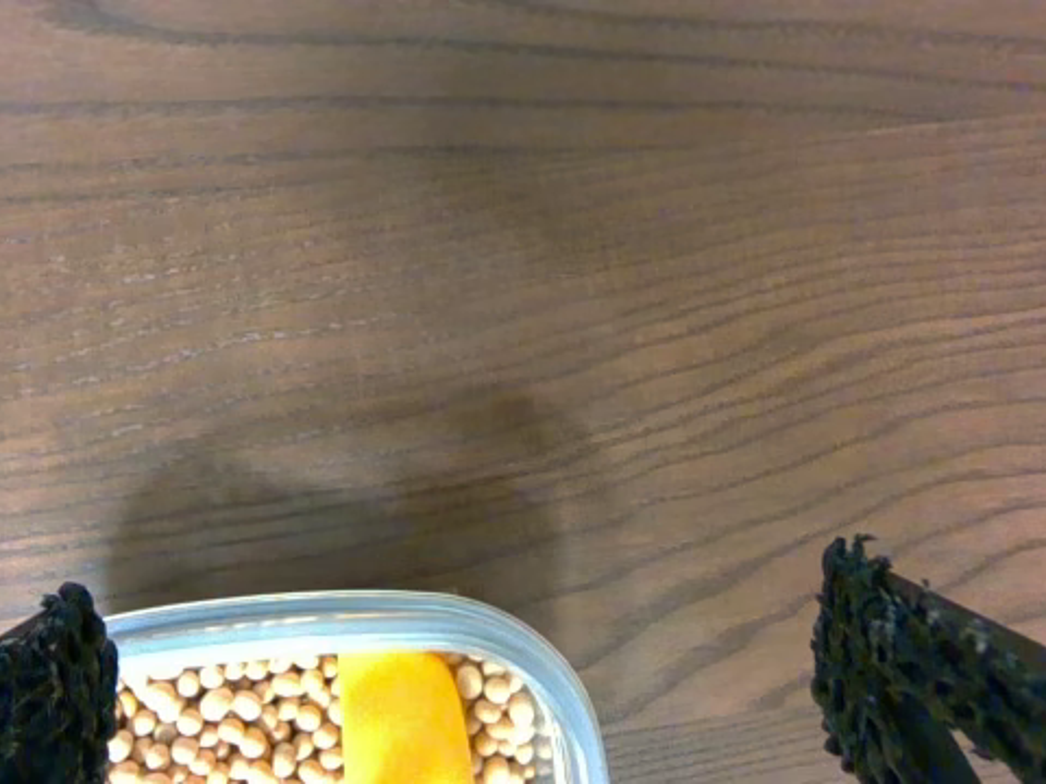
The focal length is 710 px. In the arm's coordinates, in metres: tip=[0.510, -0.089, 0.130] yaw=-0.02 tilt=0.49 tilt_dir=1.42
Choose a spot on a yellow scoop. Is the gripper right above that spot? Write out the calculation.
Yellow scoop: pixel (402, 708)
Where the gripper would land: (415, 518)
Gap right in the image ~ -0.004 m
Gap up in the image ~ -0.038 m
Image right, in the arm's axes = (cos(yaw), sin(yaw)) = (cos(-0.02), sin(-0.02)) = (1.000, -0.020)
Image up, in the arm's axes = (-sin(yaw), cos(yaw)) = (0.020, 1.000)
Move = gap right * image right + gap up * image up = -0.004 * (1.000, -0.020) + (-0.038) * (0.020, 1.000) = (-0.005, -0.038) m
New position = tip + move = (0.510, -0.089) + (-0.005, -0.038) = (0.505, -0.127) m
Length of the move = sqrt((-0.005)**2 + (-0.038)**2) = 0.038 m
Lined up (within 0.02 m)? 0.038 >= 0.02, so no
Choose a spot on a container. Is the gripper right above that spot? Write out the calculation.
Container: pixel (330, 621)
Where the gripper would land: (415, 518)
Gap right in the image ~ -0.021 m
Gap up in the image ~ -0.015 m
Image right, in the arm's axes = (cos(yaw), sin(yaw)) = (cos(-0.02), sin(-0.02)) = (1.000, -0.020)
Image up, in the arm's axes = (-sin(yaw), cos(yaw)) = (0.020, 1.000)
Move = gap right * image right + gap up * image up = -0.021 * (1.000, -0.020) + (-0.015) * (0.020, 1.000) = (-0.021, -0.015) m
New position = tip + move = (0.510, -0.089) + (-0.021, -0.015) = (0.489, -0.104) m
Length of the move = sqrt((-0.021)**2 + (-0.015)**2) = 0.026 m
Lined up (within 0.02 m)? 0.026 >= 0.02, so no
